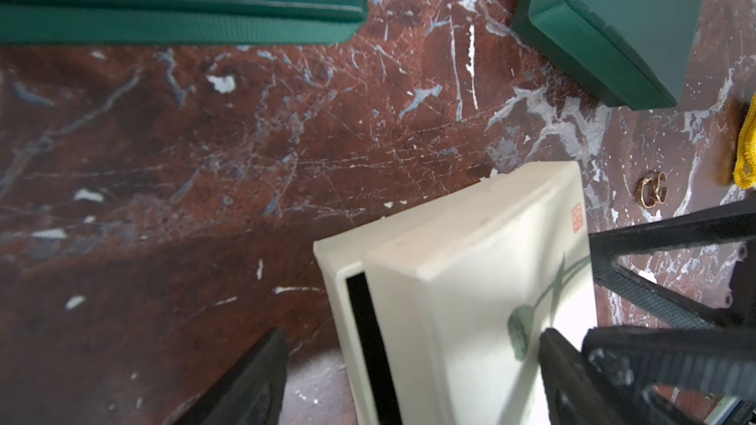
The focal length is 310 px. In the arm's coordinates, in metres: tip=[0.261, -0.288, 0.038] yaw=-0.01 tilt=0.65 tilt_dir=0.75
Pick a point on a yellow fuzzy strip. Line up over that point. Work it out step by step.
Yellow fuzzy strip: pixel (746, 175)
Going straight down, the gripper lands at: (416, 346)
Error right in the picture: about 0.318 m
Error up in the picture: about 0.041 m
Picture right, in the arm's axes = (cos(yaw), sin(yaw)) = (cos(-0.01), sin(-0.01)) = (1.000, -0.010)
Picture up, in the arm's axes = (-sin(yaw), cos(yaw)) = (0.010, 1.000)
Move = error right * picture right + error up * picture up = 0.318 * (1.000, -0.010) + 0.041 * (0.010, 1.000) = (0.318, 0.038) m
Goal = tip + move = (0.261, -0.288) + (0.318, 0.038) = (0.579, -0.250) m
Distance to move = sqrt(0.318^2 + 0.038^2) = 0.320 m
Already lined up (within 0.02 m)? 0.320 >= 0.02, so no
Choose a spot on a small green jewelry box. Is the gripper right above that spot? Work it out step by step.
Small green jewelry box: pixel (608, 9)
Going straight down, the gripper lands at: (416, 346)
Error right in the picture: about 0.073 m
Error up in the picture: about 0.106 m
Picture right, in the arm's axes = (cos(yaw), sin(yaw)) = (cos(-0.01), sin(-0.01)) = (1.000, -0.010)
Picture up, in the arm's axes = (-sin(yaw), cos(yaw)) = (0.010, 1.000)
Move = error right * picture right + error up * picture up = 0.073 * (1.000, -0.010) + 0.106 * (0.010, 1.000) = (0.074, 0.105) m
Goal = tip + move = (0.261, -0.288) + (0.074, 0.105) = (0.335, -0.183) m
Distance to move = sqrt(0.074^2 + 0.105^2) = 0.128 m
Lined up (within 0.02 m)? 0.128 >= 0.02, so no
